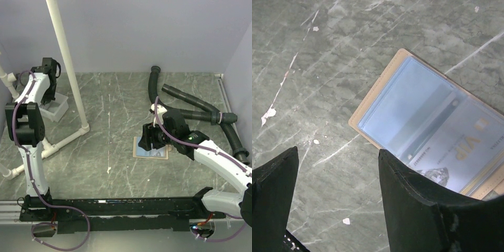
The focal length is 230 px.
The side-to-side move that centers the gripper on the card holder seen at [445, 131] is four inches to the right.
